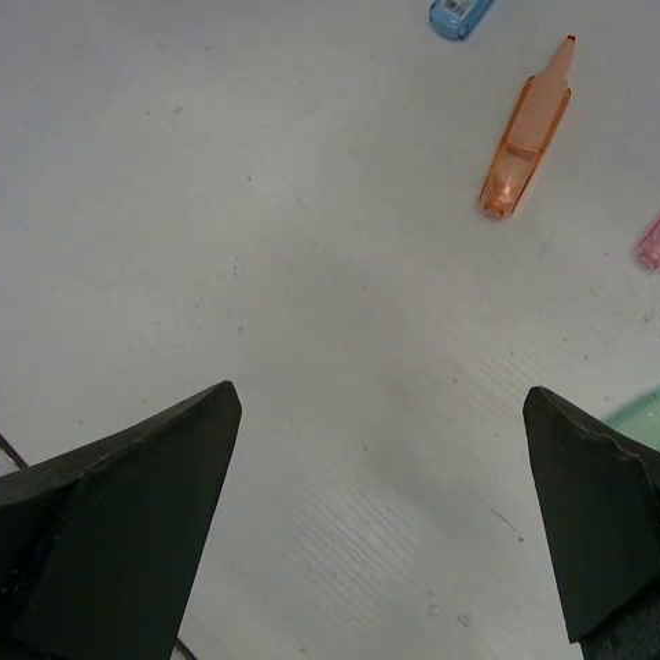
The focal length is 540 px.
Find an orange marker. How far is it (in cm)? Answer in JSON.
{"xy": [545, 96], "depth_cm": 29.6}
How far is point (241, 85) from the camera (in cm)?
32.6
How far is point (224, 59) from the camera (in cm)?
33.0
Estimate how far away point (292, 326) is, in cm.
29.6
